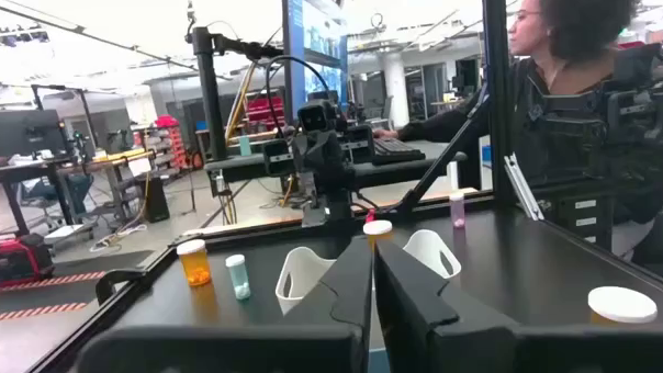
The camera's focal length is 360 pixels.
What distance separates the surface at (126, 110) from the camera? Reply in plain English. Roughly 4.03m from the viewpoint.
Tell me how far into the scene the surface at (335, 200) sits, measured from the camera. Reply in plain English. About 0.68m from the camera.
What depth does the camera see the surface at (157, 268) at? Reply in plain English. About 0.59m from the camera.
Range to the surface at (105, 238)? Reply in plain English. I'd estimate 2.91m.
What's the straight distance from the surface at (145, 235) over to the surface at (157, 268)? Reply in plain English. I'd say 2.57m.
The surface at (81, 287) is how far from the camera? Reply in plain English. Maybe 2.20m.
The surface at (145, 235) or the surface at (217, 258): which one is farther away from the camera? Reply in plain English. Looks like the surface at (145, 235).
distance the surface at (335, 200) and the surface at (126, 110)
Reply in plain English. Best guess: 4.16m.
